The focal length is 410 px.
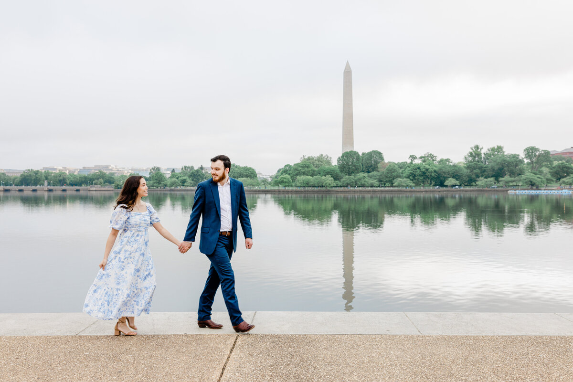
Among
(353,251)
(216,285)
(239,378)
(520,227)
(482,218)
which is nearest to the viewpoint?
(239,378)

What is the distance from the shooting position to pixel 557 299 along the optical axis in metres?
9.05

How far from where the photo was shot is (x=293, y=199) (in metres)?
67.8

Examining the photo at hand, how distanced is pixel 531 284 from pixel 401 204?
3751 cm

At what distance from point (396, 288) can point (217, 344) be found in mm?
6869

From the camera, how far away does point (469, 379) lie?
11.4 feet

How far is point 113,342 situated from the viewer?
171 inches

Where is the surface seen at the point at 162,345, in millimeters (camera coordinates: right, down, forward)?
(-1299, 1618, 4238)

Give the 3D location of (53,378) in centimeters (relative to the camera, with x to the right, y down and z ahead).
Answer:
(-203, 163, 353)

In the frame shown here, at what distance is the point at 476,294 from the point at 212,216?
7.35 m

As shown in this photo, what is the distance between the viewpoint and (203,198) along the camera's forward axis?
195 inches

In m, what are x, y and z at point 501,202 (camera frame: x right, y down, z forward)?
(26.65, 1.45, 50.28)

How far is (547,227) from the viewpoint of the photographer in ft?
73.2

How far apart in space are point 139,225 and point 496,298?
26.5ft

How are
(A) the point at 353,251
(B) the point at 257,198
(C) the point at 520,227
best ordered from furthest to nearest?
(B) the point at 257,198 → (C) the point at 520,227 → (A) the point at 353,251

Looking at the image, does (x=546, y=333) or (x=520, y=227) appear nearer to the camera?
(x=546, y=333)

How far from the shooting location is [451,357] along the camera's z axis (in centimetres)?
389

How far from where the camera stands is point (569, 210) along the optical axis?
36.0 metres

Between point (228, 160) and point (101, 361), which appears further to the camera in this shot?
point (228, 160)

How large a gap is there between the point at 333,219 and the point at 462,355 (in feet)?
78.8

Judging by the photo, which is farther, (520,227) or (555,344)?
(520,227)

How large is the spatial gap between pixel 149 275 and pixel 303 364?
2166 millimetres

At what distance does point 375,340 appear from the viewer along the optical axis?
14.1 feet
